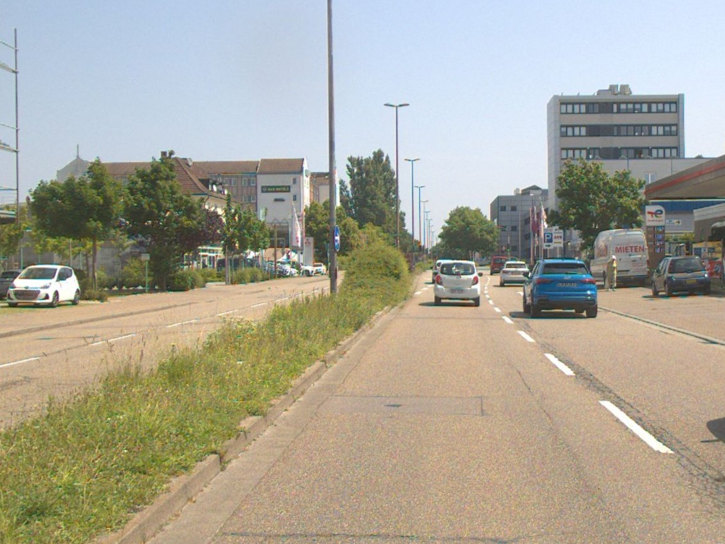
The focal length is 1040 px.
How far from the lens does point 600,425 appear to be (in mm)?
9921

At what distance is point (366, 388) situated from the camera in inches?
509

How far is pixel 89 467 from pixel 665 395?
7.55 m

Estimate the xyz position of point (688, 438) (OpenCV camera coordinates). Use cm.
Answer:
(294, 144, 921)

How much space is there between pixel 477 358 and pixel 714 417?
6801 millimetres

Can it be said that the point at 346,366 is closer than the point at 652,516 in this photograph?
No

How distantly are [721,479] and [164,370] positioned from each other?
7.05 metres

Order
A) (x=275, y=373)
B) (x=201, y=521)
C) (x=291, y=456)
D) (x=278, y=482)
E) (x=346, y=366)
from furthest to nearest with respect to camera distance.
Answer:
(x=346, y=366) > (x=275, y=373) > (x=291, y=456) > (x=278, y=482) > (x=201, y=521)

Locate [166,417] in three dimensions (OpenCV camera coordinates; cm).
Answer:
(-157, 112, 857)

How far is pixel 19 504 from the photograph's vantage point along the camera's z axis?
18.7ft

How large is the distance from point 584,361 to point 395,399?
554 cm

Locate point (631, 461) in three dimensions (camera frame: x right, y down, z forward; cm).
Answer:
(214, 144, 815)

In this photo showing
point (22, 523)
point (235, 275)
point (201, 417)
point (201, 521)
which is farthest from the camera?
point (235, 275)

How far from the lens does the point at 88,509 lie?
5857 millimetres

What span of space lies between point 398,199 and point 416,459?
5406 cm

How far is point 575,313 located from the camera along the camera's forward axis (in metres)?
30.9

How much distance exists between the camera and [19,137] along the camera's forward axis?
154 ft

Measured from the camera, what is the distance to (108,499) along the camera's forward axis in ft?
20.2

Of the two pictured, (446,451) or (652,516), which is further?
(446,451)

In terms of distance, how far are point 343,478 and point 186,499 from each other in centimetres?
141

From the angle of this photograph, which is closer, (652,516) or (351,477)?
(652,516)

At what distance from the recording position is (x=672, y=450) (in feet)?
28.1

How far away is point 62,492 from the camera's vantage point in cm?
592
